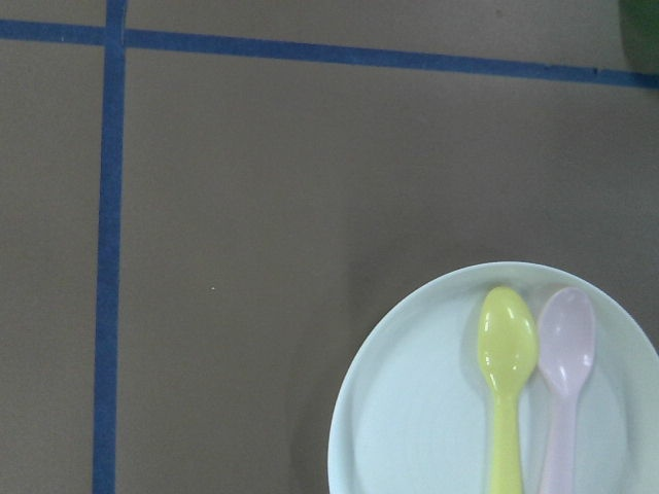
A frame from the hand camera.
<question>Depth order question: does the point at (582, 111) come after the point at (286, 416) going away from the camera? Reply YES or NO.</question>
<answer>YES</answer>
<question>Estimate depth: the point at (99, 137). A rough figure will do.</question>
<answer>around 23cm</answer>
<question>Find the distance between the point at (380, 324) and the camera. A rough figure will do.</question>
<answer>around 23cm</answer>
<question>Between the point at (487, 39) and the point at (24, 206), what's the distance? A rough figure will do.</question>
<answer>around 25cm</answer>
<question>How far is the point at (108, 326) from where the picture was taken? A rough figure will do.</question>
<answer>around 22cm</answer>
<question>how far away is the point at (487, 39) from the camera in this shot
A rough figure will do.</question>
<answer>around 27cm</answer>
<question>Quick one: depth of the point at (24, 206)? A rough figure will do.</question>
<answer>around 22cm</answer>
